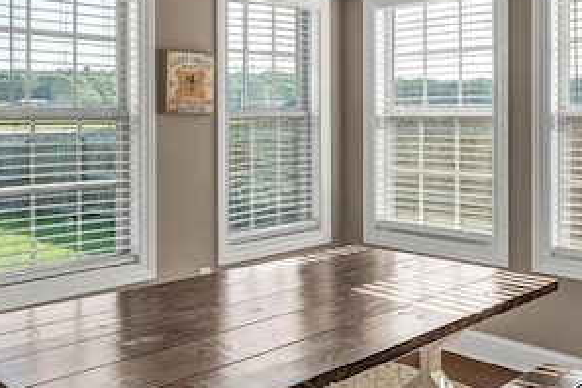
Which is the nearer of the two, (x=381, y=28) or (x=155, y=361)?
(x=155, y=361)

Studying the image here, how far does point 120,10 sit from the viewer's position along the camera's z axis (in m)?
3.49

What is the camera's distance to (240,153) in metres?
4.23

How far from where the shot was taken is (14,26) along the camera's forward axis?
10.1 ft

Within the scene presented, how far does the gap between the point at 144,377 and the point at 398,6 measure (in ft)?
11.1

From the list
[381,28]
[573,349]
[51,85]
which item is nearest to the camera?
[51,85]

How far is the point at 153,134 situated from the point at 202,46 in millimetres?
623

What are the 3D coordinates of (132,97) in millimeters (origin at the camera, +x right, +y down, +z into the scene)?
(-851, -519, 3574)

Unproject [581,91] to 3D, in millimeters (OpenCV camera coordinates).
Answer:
(1553, -563, 3781)

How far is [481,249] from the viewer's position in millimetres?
4203

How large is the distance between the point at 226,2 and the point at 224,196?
45.5 inches

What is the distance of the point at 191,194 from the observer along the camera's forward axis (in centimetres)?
388

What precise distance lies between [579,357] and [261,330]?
238cm

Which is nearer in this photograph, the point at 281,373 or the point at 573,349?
the point at 281,373

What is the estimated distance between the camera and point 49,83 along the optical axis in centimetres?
324

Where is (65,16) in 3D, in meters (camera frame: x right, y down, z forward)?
(-1.12, -0.88, 3.26)

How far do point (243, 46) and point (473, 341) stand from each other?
226cm

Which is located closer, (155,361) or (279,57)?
(155,361)

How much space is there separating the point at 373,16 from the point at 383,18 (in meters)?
0.07

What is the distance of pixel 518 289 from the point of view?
2.80m

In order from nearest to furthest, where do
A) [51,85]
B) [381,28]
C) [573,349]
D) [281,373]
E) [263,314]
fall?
[281,373] → [263,314] → [51,85] → [573,349] → [381,28]

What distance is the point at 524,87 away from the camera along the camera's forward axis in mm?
3932

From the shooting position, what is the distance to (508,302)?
8.64ft
